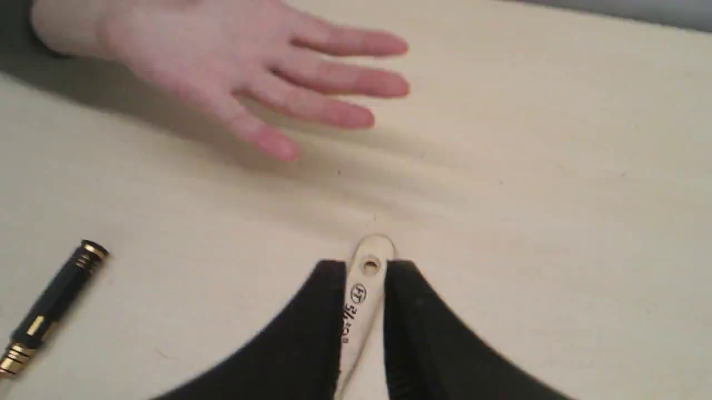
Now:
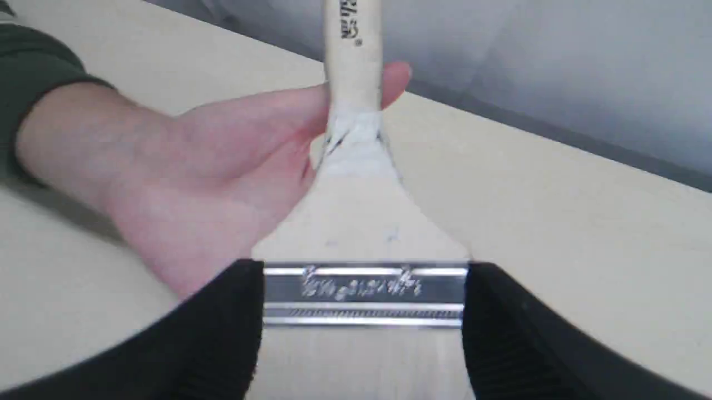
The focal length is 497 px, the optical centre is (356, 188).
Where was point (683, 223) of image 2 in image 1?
[630, 34]
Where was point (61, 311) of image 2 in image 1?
[79, 147]
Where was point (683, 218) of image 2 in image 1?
[630, 31]
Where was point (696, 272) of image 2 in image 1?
[642, 71]
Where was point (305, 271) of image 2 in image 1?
out of view
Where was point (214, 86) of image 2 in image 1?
out of view
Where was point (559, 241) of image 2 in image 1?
[512, 59]
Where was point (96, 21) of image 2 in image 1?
out of view
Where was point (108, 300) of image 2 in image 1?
[117, 136]
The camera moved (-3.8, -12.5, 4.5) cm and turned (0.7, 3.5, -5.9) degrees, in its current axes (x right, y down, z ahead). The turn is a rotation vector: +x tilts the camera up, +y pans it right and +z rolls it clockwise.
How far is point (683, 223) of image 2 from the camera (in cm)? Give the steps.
Match in image 1: (630, 34)
Lens distortion: small
Corrected for the turn = (630, 34) rotated by (-0.7, -3.5, 5.9) degrees = (604, 72)
Disparity in y = 72 - 223 = -151 px
Pixels from centre = 72 - 188 = -116 px
Depth = (focal length · move down - pixels from centre · move ahead) / disparity = (497 · (-12.5) - (-116) · 4.5) / (-151) = (-6212.5 - (-522)) / (-151) = -5690.5 / (-151) = 37.7 cm
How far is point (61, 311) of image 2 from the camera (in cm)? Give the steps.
Match in image 1: (79, 147)
Lens distortion: small
Corrected for the turn = (79, 147) rotated by (-0.7, -3.5, 5.9) degrees = (44, 121)
Disparity in y = 121 - 311 = -190 px
Pixels from centre = 121 - 188 = -67 px
Depth = (focal length · move down - pixels from centre · move ahead) / disparity = (497 · (-12.5) - (-67) · 4.5) / (-190) = (-6212.5 - (-301.5)) / (-190) = -5911 / (-190) = 31.1 cm
